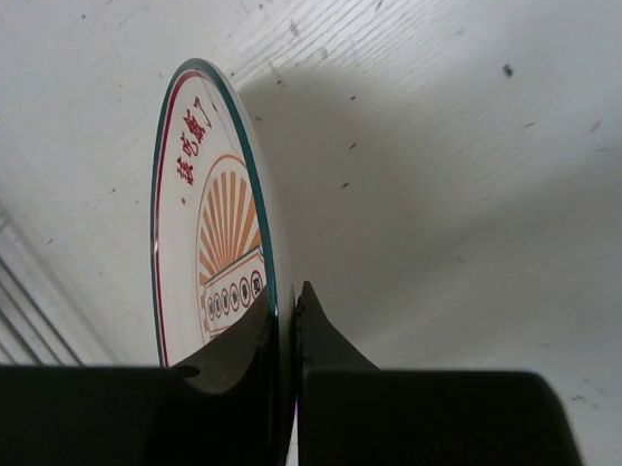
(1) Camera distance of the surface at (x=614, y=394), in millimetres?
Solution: In camera coordinates, the surface at (x=614, y=394) has a depth of 229 millimetres.
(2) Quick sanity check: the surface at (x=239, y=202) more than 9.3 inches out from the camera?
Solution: No.
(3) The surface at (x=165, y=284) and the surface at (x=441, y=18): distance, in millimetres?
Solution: Measured point to point, the surface at (x=165, y=284) and the surface at (x=441, y=18) are 200 millimetres apart.
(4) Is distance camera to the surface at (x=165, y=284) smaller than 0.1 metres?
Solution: No.
